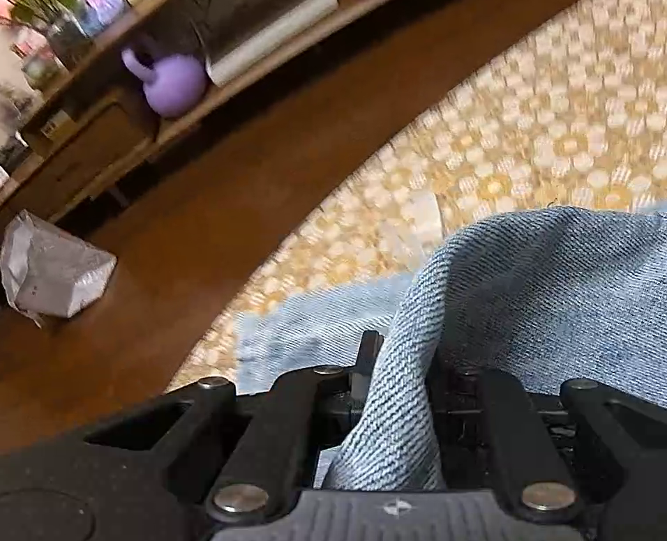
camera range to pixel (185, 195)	1.43 m
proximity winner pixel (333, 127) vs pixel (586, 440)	Pixel (586, 440)
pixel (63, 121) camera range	1.34 m
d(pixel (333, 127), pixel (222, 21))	0.59 m
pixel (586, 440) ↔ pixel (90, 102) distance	1.55 m
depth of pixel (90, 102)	1.34 m
